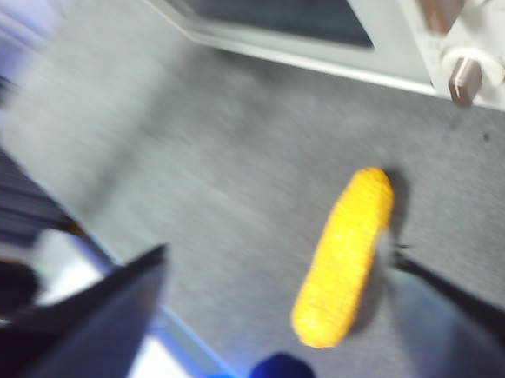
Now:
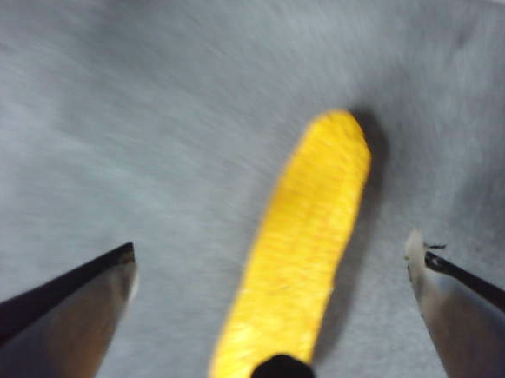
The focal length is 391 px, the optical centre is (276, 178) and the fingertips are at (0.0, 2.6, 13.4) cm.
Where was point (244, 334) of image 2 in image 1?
[311, 290]
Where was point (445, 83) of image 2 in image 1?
[443, 152]
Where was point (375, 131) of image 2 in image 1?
[399, 181]
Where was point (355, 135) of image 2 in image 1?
[382, 180]
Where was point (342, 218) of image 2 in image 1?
[371, 225]
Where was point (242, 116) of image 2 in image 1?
[319, 175]
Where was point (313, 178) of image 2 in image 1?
[354, 201]
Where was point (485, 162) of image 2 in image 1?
[468, 199]
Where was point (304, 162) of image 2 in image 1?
[350, 193]
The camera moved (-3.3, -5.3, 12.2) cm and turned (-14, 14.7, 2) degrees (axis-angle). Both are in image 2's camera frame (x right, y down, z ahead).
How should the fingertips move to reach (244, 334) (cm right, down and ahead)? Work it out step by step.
In image 1: (311, 290)
Lens distortion: small
With the camera's turn undone = (311, 290) rotated by (14, -14.7, -2) degrees = (212, 192)
Parallax in y = 192 - 334 = -142 px
Pixels from centre = 192 - 178 = 14 px
Depth = (focal length * move down - pixels from centre * move ahead) / parallax = (391 * (-5.3) - 14 * 12.2) / (-142) = (-2072.3 - 170.8) / (-142) = -2243.1 / (-142) = 15.8 cm
Right of the camera = (x - centre x) * depth / focal length = (244 - 276) * 15.8 / 391 = -1.3 cm
Down from the camera = (y - centre y) * depth / focal length = (334 - 178) * 15.8 / 391 = 6.3 cm
From the fingertips = (right, down, depth) - fingertips = (-1.3, 6.3, 15.8) - (0.0, 2.6, 13.4) = (-1.3, 3.7, 2.4) cm
Between the fingers? no
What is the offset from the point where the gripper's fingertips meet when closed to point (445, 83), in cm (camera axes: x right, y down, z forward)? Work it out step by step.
In image 1: (443, 152)
Lens distortion: small
With the camera's turn undone = (443, 152) rotated by (14, -14.7, -2) degrees = (336, 53)
Parallax in x = 336 - 445 = -109 px
Pixels from centre = 336 - 276 = 60 px
Depth = (focal length * move right - pixels from centre * move ahead) / parallax = (391 * (-3.3) - 60 * 12.2) / (-109) = (-1290.3 - 732) / (-109) = -2022.3 / (-109) = 18.6 cm
Right of the camera = (x - centre x) * depth / focal length = (445 - 276) * 18.6 / 391 = 8.0 cm
Down from the camera = (y - centre y) * depth / focal length = (83 - 178) * 18.6 / 391 = -4.5 cm
From the fingertips = (right, down, depth) - fingertips = (8.0, -4.5, 18.6) - (0.0, 2.6, 13.4) = (8.0, -7.1, 5.2) cm
Between the fingers? no
